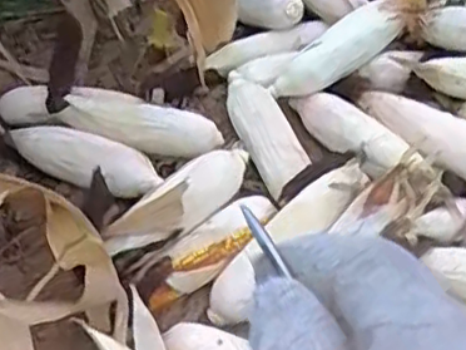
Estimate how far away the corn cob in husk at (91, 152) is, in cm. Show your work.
Opposite edges: (6, 139), (163, 181)
True span ≈ 19.2 cm
Span in the image = √((163 − 6)² + (181 − 139)²) = 163 px
Focal length ≈ 750 px
Distance from the camera = focal length × true span / span in the image = 750 × 19.2 / 163 = 88.3 cm
